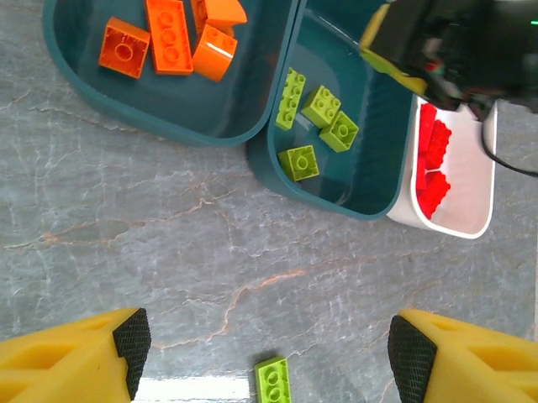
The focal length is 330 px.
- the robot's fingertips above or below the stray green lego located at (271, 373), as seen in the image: Above.
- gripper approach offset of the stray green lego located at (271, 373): 14.5 centimeters.
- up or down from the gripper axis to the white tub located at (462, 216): Down.
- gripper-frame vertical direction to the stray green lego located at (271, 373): Down.
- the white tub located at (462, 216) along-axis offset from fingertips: 33.0 centimeters.
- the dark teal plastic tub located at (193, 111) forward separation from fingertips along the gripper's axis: 24.2 centimeters.
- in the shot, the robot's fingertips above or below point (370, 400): Above.
